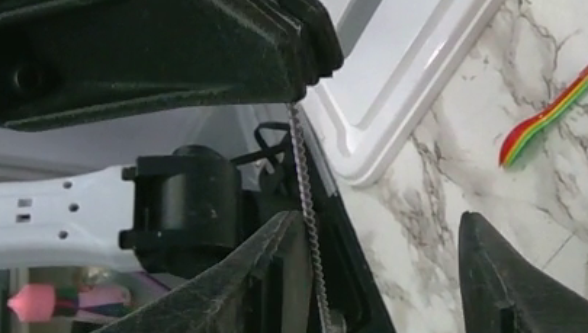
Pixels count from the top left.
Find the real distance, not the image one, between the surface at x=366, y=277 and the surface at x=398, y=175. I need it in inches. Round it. 3 inches
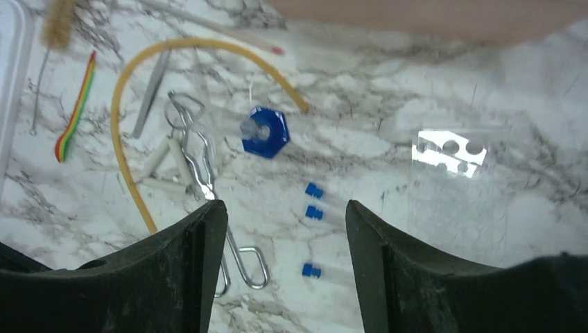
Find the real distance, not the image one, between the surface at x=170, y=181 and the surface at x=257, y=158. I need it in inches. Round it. 4 inches
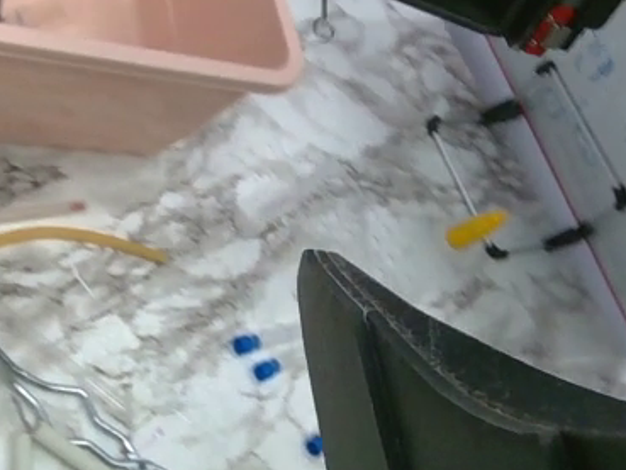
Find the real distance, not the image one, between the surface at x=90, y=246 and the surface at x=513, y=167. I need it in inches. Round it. 21 inches
